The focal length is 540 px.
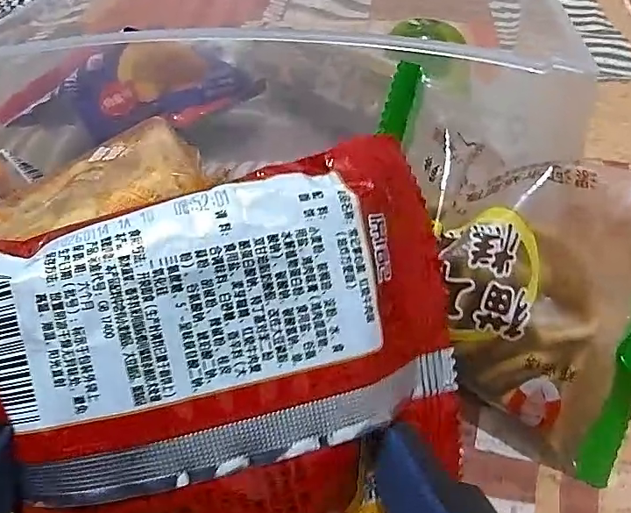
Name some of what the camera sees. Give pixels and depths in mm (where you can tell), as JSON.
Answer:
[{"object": "red snack packet", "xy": [186, 318], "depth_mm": 94}, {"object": "clear plastic box", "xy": [475, 64]}]

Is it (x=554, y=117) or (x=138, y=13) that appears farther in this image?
(x=138, y=13)

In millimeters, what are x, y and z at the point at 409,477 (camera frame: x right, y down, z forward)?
(19, 40, 93)

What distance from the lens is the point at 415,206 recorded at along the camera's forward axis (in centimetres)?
11.2

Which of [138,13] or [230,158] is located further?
[138,13]

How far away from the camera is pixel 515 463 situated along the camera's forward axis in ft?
0.421

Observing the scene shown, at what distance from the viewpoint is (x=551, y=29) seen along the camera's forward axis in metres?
0.164

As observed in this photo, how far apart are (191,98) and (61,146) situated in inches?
2.81

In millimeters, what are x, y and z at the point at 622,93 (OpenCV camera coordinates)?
(186, -96, 273)

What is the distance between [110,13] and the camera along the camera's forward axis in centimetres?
29.2

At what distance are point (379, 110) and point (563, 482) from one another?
0.116m

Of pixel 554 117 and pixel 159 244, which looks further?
pixel 554 117

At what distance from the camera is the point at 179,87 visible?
0.556 ft

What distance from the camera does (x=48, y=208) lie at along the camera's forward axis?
0.126 meters

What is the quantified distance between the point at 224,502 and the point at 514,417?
8.2 centimetres

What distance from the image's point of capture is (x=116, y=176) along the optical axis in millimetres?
128

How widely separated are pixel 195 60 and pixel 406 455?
129 mm

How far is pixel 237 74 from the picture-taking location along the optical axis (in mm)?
160
